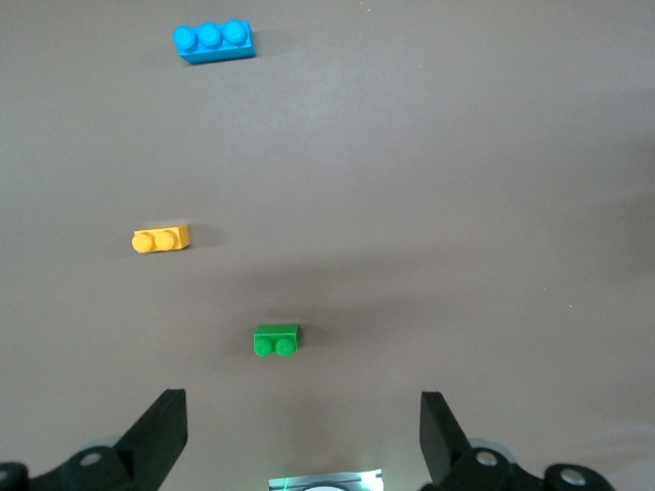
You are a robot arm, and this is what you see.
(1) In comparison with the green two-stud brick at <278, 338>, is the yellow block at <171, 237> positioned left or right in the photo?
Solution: Left.
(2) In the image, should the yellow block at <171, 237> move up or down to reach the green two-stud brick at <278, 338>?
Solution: Down.
